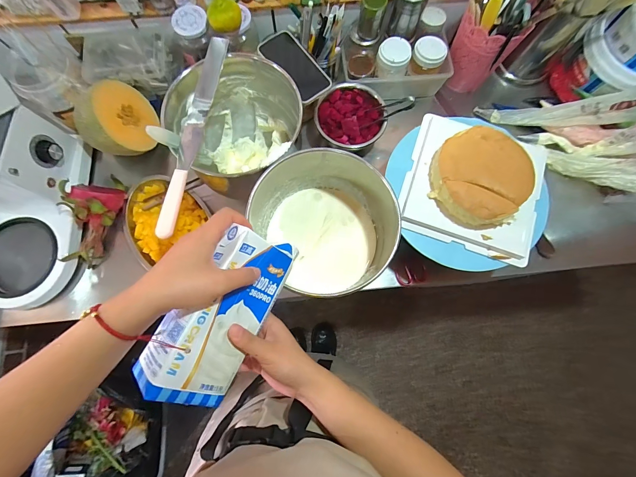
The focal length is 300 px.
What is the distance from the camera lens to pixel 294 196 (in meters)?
0.60

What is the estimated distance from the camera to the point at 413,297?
135.8cm

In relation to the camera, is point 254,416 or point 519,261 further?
point 519,261

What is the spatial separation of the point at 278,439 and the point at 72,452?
30.01 inches

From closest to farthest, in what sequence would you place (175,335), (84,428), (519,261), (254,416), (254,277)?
(175,335) → (254,277) → (254,416) → (519,261) → (84,428)

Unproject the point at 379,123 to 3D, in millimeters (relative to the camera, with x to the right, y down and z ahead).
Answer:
(135, -253, 661)

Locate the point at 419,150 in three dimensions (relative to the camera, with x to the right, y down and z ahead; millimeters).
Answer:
(190, -165, 564)

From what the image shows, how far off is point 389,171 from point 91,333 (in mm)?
499

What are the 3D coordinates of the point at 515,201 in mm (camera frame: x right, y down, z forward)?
(311, -58, 475)

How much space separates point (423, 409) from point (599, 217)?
101.7 cm

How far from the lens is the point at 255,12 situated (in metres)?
0.66

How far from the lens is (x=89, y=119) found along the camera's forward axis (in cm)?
57.8

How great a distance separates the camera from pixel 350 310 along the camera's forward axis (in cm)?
134.6

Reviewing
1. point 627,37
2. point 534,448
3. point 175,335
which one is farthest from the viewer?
point 534,448

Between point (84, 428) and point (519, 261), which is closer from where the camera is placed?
point (519, 261)

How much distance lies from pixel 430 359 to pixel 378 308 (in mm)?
323

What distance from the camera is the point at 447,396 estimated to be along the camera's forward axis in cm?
133.0

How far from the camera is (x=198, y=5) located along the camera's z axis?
645mm

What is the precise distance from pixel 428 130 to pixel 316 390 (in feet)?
1.60

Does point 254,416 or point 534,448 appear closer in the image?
point 254,416

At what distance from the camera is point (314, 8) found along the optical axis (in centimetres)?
64.6

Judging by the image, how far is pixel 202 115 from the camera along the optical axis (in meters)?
0.50

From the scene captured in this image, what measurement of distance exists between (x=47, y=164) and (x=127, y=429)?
69.0cm
